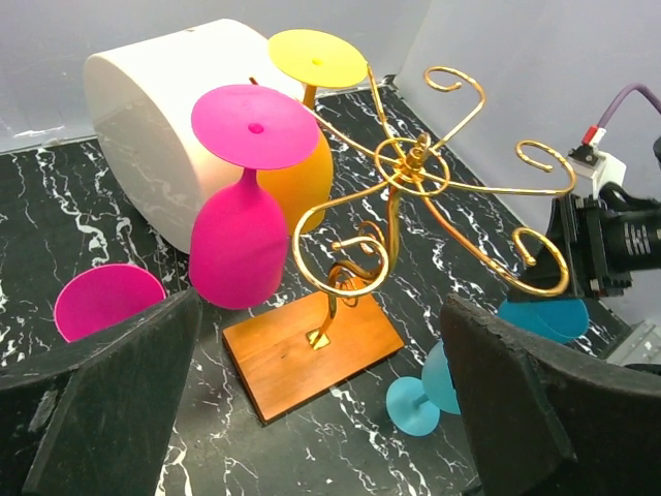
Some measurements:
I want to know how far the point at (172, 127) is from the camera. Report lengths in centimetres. The camera is 37.0 centimetres from the point at (172, 127).
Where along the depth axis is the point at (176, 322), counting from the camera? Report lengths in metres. Looks like 0.128 metres.
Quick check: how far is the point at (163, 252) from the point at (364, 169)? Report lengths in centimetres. Roughly 39.3 centimetres.
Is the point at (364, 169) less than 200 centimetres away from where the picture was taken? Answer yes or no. yes
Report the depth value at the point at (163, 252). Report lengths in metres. 0.556 metres.
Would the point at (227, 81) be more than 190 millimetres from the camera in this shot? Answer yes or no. yes
